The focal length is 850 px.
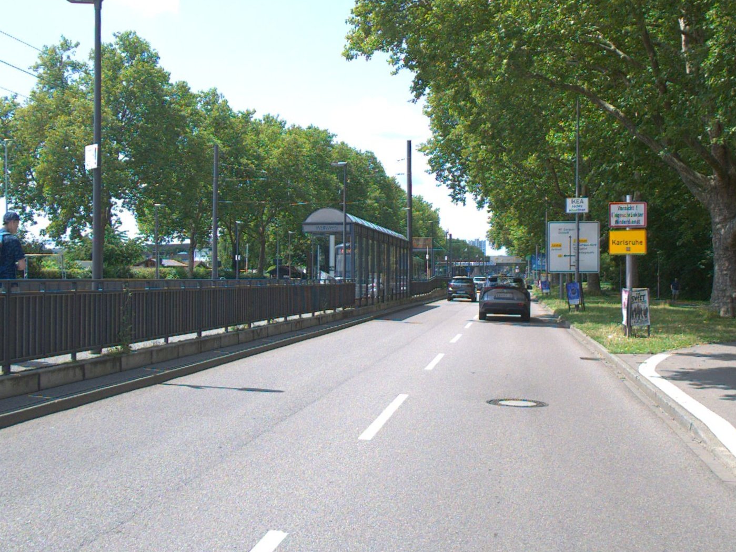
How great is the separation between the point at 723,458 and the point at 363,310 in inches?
881

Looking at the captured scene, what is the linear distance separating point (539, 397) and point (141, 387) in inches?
203

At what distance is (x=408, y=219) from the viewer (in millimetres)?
48976

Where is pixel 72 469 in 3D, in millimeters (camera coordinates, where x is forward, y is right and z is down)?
(6476, -2257, 1410)

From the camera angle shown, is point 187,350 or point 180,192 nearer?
point 187,350

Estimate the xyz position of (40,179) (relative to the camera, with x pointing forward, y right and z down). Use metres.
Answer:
(54.97, -21.33, -6.02)

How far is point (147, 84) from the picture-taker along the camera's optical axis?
61.3 metres

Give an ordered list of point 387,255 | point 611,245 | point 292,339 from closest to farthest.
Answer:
1. point 292,339
2. point 611,245
3. point 387,255

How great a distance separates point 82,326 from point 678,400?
7.48m

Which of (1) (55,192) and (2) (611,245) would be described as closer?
(2) (611,245)

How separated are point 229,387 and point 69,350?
2.14 meters

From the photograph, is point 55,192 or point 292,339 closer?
point 292,339

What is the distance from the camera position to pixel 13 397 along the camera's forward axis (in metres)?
8.79

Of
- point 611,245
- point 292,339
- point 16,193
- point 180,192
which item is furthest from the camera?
point 180,192

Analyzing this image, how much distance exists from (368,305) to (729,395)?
2125 centimetres

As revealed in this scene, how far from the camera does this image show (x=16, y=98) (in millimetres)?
61701

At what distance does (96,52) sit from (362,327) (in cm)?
1495

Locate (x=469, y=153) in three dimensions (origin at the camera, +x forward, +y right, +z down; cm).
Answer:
(5554, 658, -765)

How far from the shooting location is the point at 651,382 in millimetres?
12301

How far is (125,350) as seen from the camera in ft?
37.7

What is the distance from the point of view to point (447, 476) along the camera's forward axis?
6.75 m

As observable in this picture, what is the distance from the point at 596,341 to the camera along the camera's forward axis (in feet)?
66.5

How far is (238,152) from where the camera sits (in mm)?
78231
